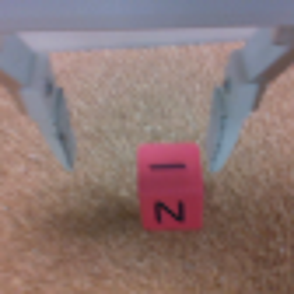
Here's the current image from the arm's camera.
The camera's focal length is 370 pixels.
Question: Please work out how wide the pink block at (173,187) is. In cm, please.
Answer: That'd be about 3.4 centimetres.

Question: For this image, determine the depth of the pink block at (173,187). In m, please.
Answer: The depth is 0.197 metres.

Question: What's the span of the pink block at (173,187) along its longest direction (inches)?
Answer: 1.9 inches, roughly.

